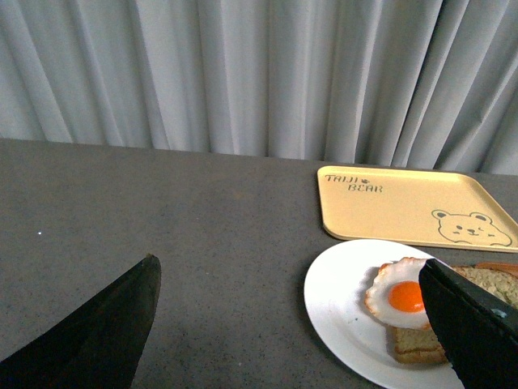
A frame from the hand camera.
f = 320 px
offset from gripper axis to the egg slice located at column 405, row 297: 15 cm right, then 20 cm down
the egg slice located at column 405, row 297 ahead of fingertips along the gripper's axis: 17 cm
